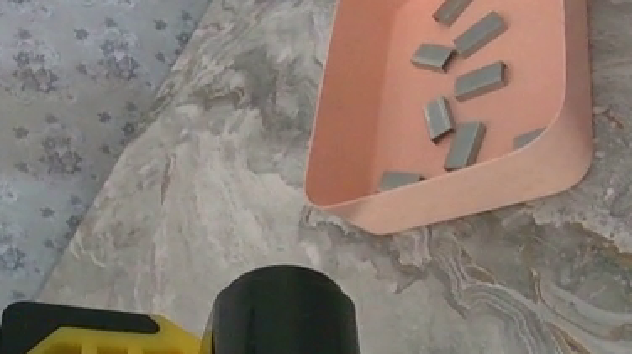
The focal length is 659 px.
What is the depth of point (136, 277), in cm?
50.4
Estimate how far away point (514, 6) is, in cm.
33.9
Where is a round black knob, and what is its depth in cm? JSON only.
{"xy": [283, 346], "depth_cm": 11.1}
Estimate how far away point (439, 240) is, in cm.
30.9
